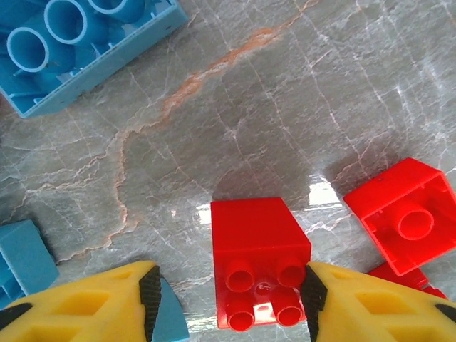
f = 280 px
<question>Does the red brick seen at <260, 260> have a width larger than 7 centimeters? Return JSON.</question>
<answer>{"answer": false}</answer>
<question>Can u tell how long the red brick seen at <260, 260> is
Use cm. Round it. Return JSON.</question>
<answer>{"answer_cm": 5}</answer>
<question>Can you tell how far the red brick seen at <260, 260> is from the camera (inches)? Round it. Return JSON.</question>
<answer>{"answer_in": 3}</answer>
